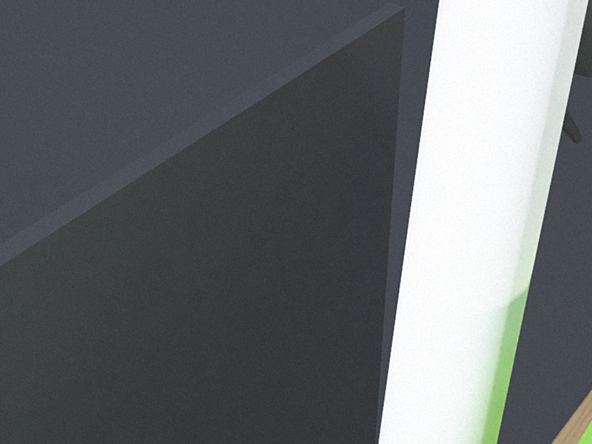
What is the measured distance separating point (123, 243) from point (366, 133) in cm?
36.8

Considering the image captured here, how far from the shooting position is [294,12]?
118.25 inches

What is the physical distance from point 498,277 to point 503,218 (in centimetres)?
2.5

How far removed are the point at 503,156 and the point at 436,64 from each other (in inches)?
1.52

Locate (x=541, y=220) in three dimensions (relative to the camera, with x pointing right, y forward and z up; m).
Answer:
(0.089, 0.388, 0.001)

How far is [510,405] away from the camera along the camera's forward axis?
1799mm

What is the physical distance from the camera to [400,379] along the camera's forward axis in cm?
42.3

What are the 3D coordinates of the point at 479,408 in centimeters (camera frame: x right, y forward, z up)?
(7.2, 41.5, -7.2)

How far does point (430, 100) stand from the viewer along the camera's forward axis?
37.4 cm

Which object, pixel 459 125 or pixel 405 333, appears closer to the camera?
pixel 459 125

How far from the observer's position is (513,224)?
1.232 ft

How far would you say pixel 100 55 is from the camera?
2794 mm

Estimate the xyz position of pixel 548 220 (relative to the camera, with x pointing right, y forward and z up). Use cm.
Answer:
(52.6, 222.0, 0.4)

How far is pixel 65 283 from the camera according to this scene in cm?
84.2

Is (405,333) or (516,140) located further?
(405,333)

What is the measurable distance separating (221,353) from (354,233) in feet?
0.765

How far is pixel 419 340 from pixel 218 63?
2.413 m

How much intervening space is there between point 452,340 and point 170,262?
0.575 meters

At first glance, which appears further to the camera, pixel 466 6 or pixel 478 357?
pixel 478 357

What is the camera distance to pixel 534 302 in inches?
79.22

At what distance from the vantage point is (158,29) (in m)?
2.917
